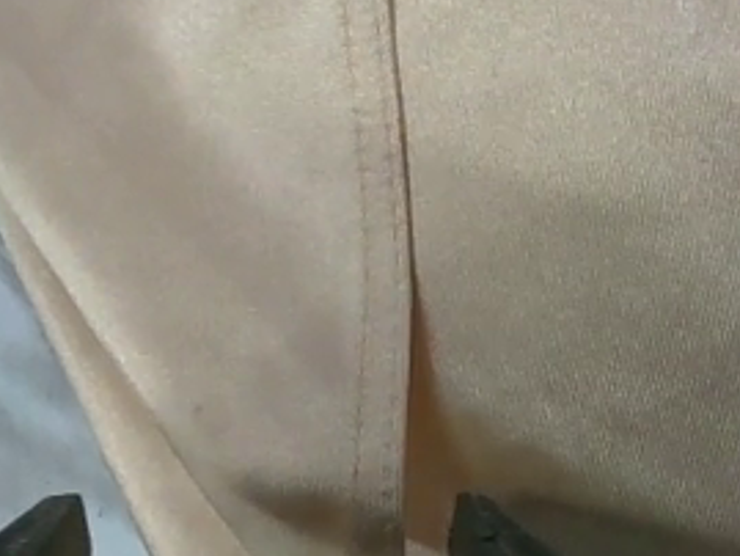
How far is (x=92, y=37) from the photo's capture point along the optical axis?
17.9cm

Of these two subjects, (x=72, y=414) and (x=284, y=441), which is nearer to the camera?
(x=284, y=441)

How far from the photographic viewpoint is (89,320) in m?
0.174

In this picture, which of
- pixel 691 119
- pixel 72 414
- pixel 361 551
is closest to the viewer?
pixel 691 119

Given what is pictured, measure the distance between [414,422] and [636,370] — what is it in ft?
0.121

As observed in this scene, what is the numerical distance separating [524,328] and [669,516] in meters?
0.030

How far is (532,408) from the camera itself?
144 millimetres

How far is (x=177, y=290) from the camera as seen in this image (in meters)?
0.166

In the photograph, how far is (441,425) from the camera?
15.5 cm

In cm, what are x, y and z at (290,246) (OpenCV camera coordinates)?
(-1.2, -0.5, 16.4)

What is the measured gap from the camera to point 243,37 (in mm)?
164

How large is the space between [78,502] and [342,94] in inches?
2.63

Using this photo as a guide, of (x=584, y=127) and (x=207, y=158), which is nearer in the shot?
(x=584, y=127)

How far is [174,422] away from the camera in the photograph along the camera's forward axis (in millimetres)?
165

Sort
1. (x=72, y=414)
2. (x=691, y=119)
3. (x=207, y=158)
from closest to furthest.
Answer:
(x=691, y=119) → (x=207, y=158) → (x=72, y=414)

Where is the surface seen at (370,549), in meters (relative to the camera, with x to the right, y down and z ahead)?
(0.000, 0.038, 0.149)

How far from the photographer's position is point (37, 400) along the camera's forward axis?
0.227 meters

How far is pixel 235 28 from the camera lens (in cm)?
16.5

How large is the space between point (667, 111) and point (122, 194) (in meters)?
0.086

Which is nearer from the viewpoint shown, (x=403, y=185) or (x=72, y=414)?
(x=403, y=185)

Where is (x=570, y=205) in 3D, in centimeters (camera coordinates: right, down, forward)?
(2.4, -0.9, 13.5)

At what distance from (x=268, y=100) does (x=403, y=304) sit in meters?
0.037

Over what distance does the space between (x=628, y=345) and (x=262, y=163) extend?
2.49 inches
